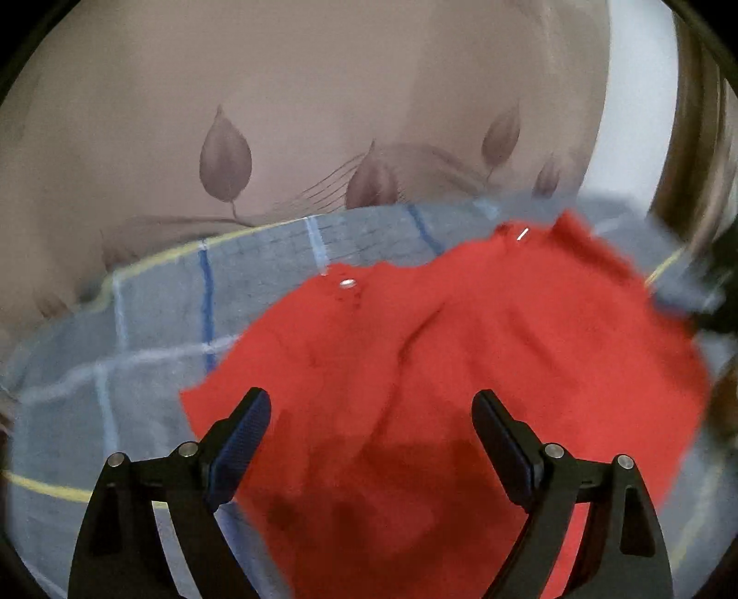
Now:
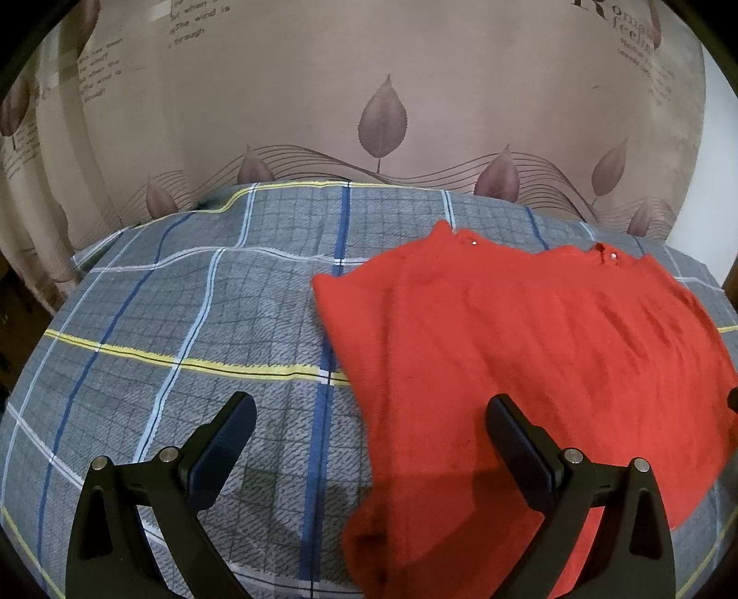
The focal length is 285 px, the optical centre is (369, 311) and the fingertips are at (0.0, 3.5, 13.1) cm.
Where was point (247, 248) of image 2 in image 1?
[125, 356]
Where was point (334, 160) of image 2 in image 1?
[185, 220]
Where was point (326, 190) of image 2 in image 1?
[183, 260]
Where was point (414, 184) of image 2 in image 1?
[276, 219]
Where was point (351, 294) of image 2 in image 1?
[216, 402]
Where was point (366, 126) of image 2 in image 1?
[209, 170]
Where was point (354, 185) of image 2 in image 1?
[211, 243]
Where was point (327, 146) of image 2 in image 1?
[174, 207]
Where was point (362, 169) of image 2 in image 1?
[217, 219]
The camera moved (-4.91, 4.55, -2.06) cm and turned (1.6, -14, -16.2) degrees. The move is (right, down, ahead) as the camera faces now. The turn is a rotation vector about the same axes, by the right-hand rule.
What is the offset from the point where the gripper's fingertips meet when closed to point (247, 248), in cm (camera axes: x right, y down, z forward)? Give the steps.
Match in image 1: (125, 356)
Lens distortion: large, but it has little effect on this depth
With the camera's turn undone = (125, 356) rotated by (-1.6, 14, 16.2) degrees = (222, 306)
Shift in y = 306 - 248 = 58 px
Pixels from centre = 306 - 311 = -5 px
Depth = (focal length * move down - pixels from centre * move ahead) / shift = (285 * 4.55 - (-5) * (-2.06)) / 58 = (1296.75 - 10.3) / 58 = 1286.45 / 58 = 22.2 cm
Right of the camera ~ -10.4 cm
Down from the camera ~ -5.3 cm
Offset = (right, down, depth) - fingertips = (-10.4, -5.3, 22.2) - (0.0, 3.5, 13.1) = (-10.4, -8.8, 9.1) cm
Would the fingertips close on that exact spot? no
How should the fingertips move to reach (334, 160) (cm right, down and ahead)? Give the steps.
Match in image 1: (185, 220)
Lens distortion: too large to triangulate
Estimated depth ~ 28.2 cm
Right of the camera ~ -3.9 cm
Down from the camera ~ -16.7 cm
Offset = (right, down, depth) - fingertips = (-3.9, -16.7, 28.2) - (0.0, 3.5, 13.1) = (-3.9, -20.2, 15.1) cm
Would the fingertips close on that exact spot? no
